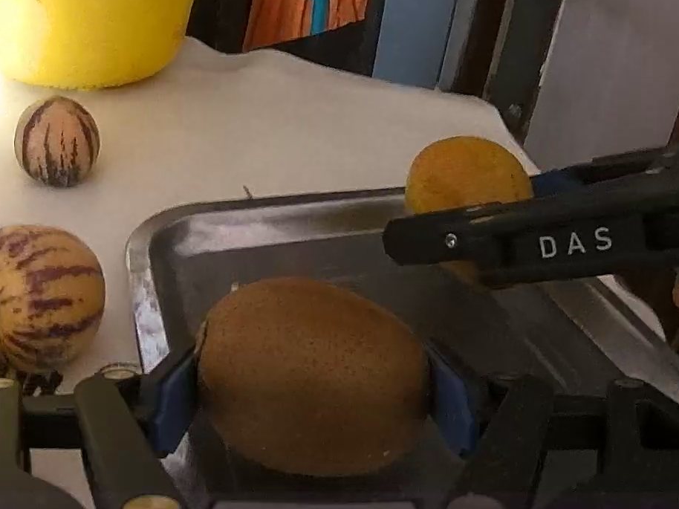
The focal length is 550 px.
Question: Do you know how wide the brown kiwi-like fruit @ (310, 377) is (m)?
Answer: 0.054

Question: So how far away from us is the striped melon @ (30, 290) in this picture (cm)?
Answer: 14.3

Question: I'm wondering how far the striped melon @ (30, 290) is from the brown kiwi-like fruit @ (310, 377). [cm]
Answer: 8.6

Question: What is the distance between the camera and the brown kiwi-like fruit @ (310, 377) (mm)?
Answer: 119

